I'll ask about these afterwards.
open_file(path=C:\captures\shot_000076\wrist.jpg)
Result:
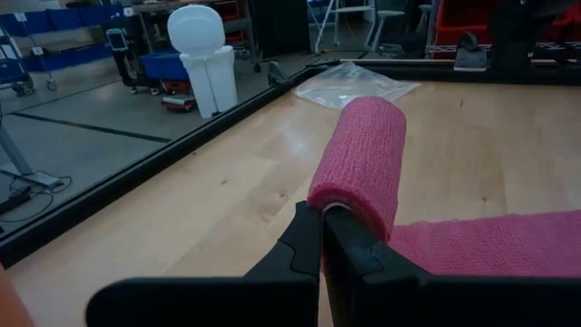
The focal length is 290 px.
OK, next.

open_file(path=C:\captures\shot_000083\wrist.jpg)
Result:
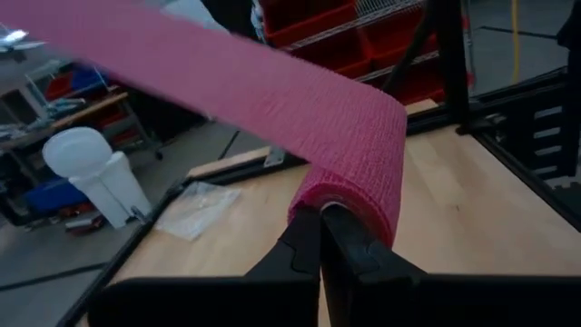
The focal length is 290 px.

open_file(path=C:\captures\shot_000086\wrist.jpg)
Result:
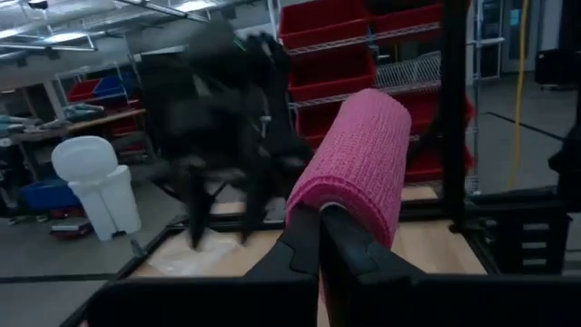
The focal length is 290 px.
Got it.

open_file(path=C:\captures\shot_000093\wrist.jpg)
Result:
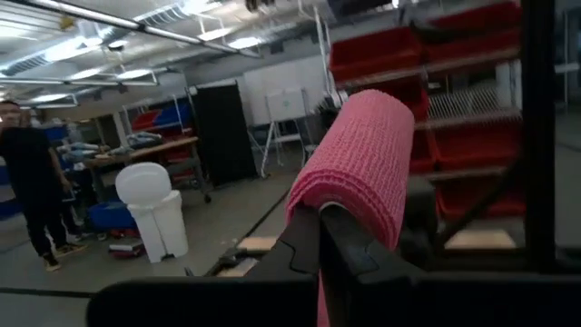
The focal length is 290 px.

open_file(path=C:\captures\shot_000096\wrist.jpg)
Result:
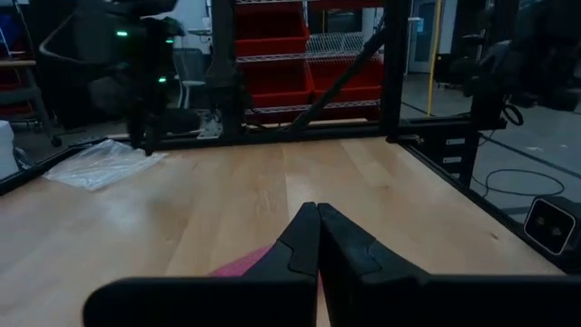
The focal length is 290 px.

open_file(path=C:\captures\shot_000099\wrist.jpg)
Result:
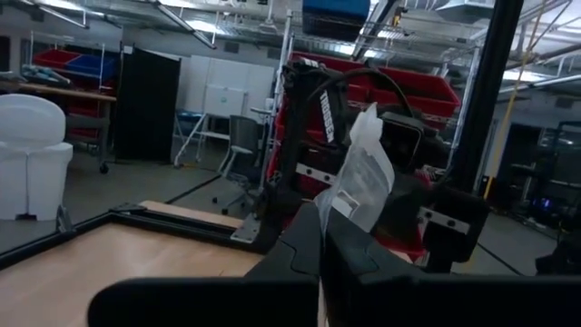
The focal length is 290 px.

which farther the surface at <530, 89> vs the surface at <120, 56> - the surface at <530, 89>
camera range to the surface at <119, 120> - 4038 millimeters
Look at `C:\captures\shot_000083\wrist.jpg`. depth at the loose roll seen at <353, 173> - 104 millimeters
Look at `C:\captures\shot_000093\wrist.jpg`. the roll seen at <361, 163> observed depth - 105 millimeters
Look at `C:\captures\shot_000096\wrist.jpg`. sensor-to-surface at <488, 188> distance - 2068 millimeters
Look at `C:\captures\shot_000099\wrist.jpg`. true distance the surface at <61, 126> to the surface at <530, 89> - 6356 millimeters
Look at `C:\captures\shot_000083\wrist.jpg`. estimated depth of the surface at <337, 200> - 100 millimeters
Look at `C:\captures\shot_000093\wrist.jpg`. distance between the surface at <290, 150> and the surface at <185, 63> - 2662 millimeters
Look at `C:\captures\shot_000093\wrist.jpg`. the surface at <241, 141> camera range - 4971 millimeters
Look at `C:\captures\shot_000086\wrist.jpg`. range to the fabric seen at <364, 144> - 119 millimeters
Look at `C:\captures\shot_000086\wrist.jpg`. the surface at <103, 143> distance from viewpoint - 2312 millimeters
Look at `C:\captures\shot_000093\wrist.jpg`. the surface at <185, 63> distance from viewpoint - 5657 millimeters
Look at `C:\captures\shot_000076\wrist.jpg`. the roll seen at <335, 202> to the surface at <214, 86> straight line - 2692 millimeters
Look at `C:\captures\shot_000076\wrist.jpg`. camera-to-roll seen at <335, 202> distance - 100 millimeters
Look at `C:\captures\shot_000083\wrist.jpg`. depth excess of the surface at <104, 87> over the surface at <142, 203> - 1517 millimeters
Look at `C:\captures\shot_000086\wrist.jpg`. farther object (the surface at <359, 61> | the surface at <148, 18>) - the surface at <148, 18>
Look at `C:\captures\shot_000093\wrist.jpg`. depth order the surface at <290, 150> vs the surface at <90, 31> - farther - the surface at <290, 150>
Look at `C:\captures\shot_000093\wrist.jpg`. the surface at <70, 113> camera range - 5263 millimeters
